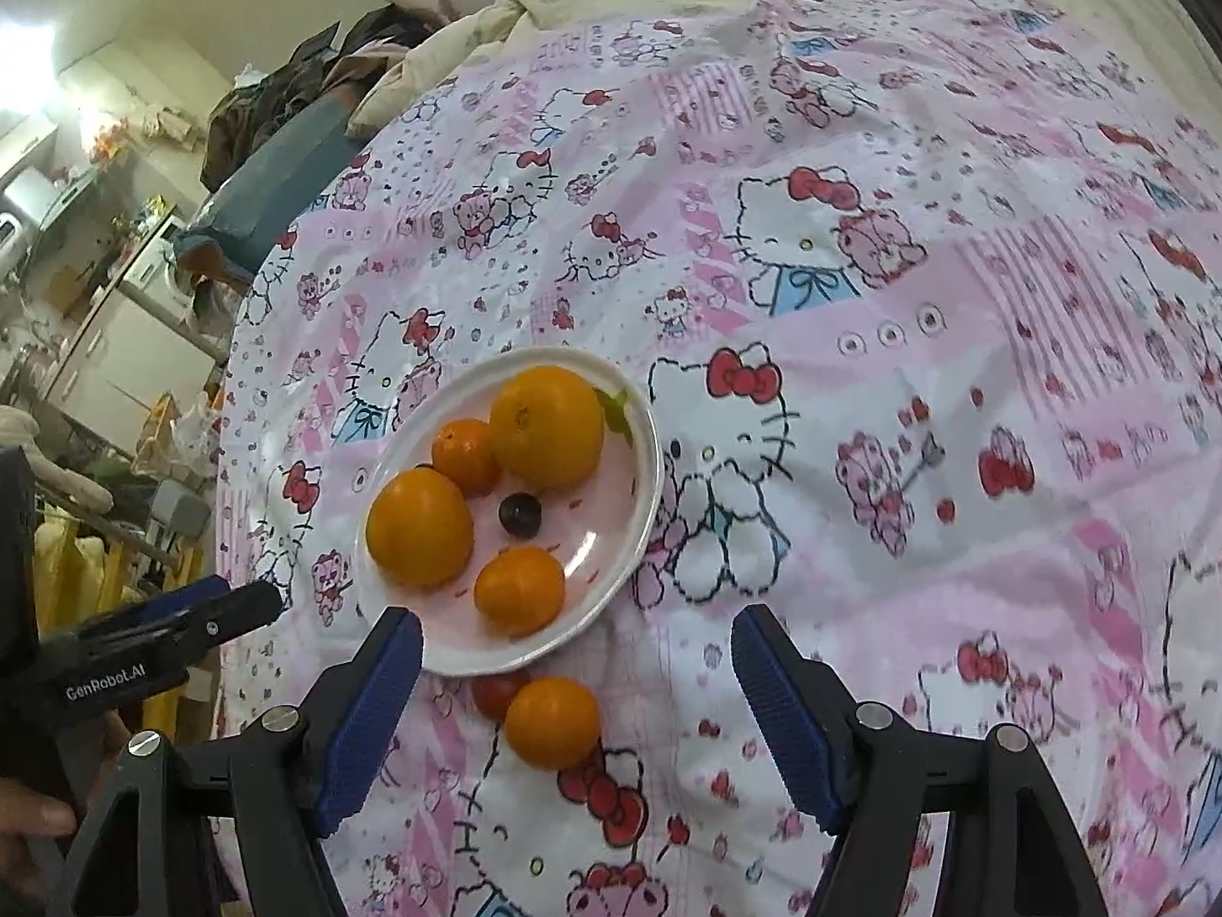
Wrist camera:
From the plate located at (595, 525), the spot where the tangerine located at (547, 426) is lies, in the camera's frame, 2.3 cm left, 4.9 cm up and 1.4 cm back.
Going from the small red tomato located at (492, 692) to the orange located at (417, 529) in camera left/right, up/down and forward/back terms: 4.3 cm left, 7.3 cm up and 3.3 cm forward.
